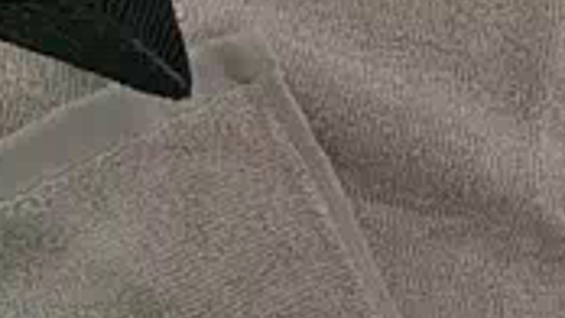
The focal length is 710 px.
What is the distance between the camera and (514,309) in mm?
224

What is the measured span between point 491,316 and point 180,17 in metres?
0.139

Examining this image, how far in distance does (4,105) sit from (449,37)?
0.140 m

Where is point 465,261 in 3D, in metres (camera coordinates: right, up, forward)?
(0.061, -0.034, 0.227)

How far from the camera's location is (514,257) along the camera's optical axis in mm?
227

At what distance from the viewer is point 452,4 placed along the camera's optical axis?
0.243m

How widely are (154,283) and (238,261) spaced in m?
0.026

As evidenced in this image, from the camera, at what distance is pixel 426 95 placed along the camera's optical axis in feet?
0.774

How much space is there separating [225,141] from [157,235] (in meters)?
0.036

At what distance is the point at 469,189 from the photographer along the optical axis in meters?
0.230

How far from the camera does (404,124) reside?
0.233 metres

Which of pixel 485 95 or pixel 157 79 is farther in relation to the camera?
pixel 485 95

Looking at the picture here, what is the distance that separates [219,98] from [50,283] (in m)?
0.074

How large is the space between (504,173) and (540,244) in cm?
2.8

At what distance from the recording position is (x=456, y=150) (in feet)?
0.761

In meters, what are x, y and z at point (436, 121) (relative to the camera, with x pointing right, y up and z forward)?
(0.052, 0.013, 0.234)

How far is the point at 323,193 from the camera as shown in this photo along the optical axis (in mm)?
229

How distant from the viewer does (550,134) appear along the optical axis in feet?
0.770

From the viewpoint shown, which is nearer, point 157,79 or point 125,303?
point 157,79

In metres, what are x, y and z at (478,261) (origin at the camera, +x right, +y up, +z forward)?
(0.065, -0.034, 0.227)

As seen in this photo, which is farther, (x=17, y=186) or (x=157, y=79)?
(x=17, y=186)
